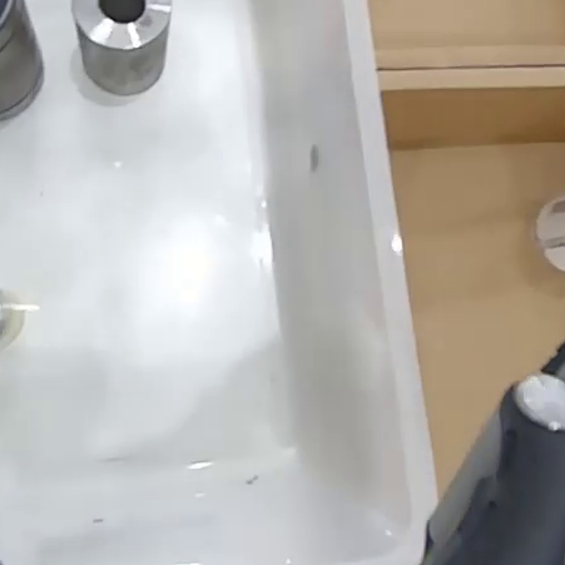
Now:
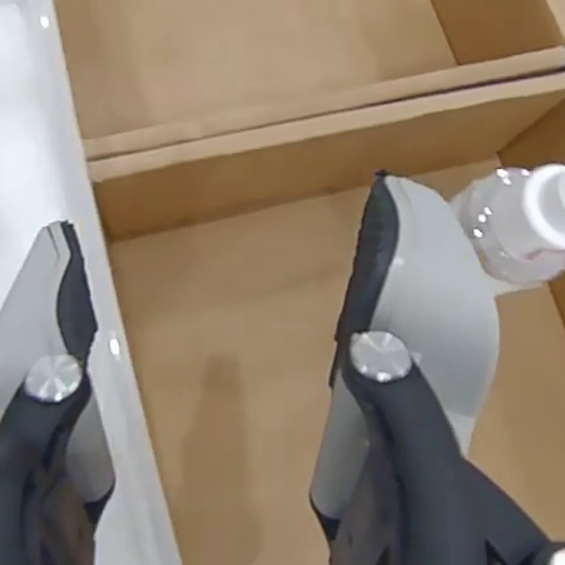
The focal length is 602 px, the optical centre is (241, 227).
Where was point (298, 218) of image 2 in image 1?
[475, 161]
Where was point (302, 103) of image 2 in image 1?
[538, 52]
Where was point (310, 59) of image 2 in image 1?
[503, 9]
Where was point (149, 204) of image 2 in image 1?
hidden
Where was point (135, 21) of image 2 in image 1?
out of view
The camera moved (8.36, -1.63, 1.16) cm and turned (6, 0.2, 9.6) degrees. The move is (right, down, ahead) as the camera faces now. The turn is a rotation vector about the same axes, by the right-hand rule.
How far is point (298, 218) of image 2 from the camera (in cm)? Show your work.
In image 1: (475, 161)
Lens distortion: small
Without the rotation = (475, 161) rotated by (-6, -0.2, -9.6) degrees = (462, 187)
Disparity in x = 462 - 298 = 164 px
Pixels from centre = 462 - 241 = 221 px
Depth = (focal length · move right - pixels from centre · move ahead) / disparity = (602 · 8.36 - 221 · 1.16) / 164 = (5032.72 - 256.36) / 164 = 4776.36 / 164 = 29.1 cm
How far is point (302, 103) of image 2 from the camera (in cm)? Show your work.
In image 1: (538, 52)
Lens distortion: too large to triangulate
Depth by eye ≈ 23.1 cm
